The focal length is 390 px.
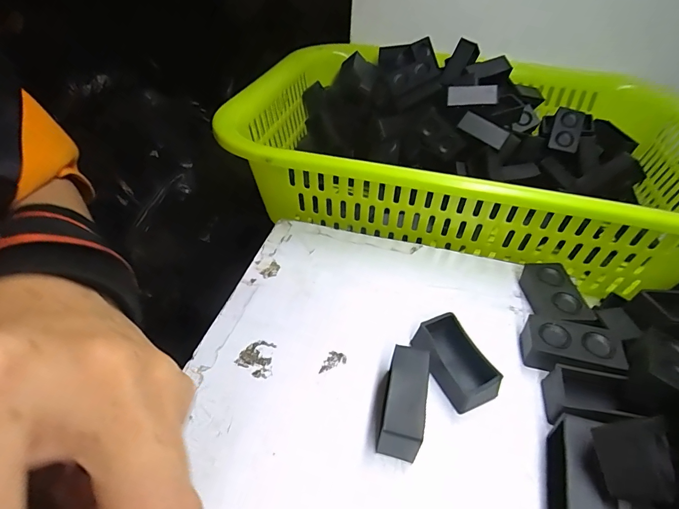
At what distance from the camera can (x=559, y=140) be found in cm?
34.2

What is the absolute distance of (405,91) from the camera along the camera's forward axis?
1.140 feet

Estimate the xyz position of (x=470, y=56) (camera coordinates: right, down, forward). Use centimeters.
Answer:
(11.9, -18.1, 35.8)

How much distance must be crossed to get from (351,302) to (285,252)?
59 millimetres

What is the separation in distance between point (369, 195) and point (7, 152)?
0.199m

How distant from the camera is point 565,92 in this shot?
0.403 metres

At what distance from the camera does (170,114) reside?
1133 millimetres

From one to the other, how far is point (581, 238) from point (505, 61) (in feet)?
0.668

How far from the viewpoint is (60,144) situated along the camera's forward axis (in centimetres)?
26.8

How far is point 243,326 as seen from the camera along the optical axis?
0.207m

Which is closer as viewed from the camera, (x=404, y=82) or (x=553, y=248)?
(x=553, y=248)

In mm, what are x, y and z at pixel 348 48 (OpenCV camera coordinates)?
(10, -222, 423)

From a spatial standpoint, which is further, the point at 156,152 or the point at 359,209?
the point at 156,152

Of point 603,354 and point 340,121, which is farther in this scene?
point 340,121

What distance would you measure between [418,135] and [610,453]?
0.877 ft

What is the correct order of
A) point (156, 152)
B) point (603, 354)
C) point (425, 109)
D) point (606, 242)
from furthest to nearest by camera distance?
1. point (156, 152)
2. point (425, 109)
3. point (606, 242)
4. point (603, 354)

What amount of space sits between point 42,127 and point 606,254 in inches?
14.68

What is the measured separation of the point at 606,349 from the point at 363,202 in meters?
0.159

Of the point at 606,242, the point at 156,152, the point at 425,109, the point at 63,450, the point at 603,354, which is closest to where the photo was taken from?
the point at 63,450

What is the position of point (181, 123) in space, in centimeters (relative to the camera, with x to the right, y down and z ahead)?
(-45.5, -37.8, 113.1)

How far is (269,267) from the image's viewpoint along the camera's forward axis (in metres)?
0.244

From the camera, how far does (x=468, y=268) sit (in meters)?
0.254

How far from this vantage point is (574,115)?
348mm
